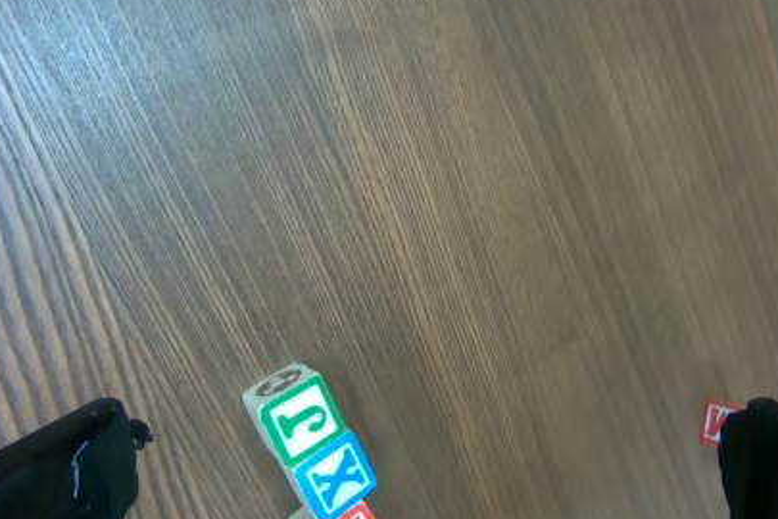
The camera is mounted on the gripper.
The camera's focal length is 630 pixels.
[request] With the gripper opened to 0.6 inches, will the green-faced cube seen at (291,404) fit between the fingers?
(A) No
(B) Yes
[reply] (A) No
[request] Give me the range from the camera to the green-faced cube seen at (291,404).
(A) 10.1 inches
(B) 1.3 inches
(C) 2.5 inches
(D) 5.1 inches
[reply] (A) 10.1 inches
